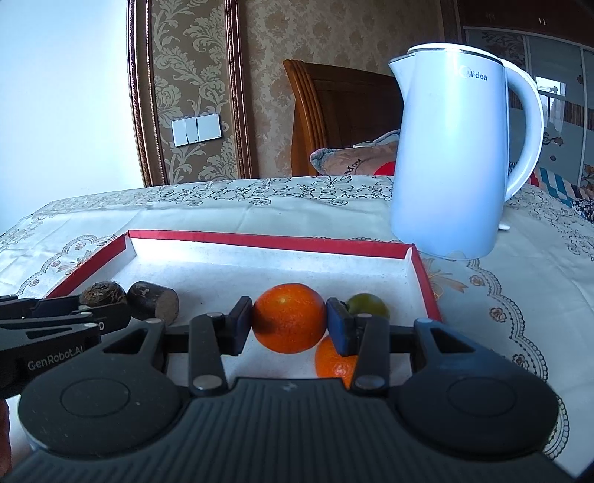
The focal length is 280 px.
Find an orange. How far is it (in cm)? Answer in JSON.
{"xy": [289, 318], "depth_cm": 12.2}
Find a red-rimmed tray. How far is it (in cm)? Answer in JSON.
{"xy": [267, 239], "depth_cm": 26.3}
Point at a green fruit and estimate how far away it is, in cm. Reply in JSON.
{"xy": [368, 305], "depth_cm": 17.4}
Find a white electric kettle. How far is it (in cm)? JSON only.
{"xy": [453, 156], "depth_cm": 23.9}
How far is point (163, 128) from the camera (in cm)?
79.8
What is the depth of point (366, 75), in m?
1.280
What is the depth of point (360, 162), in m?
0.960
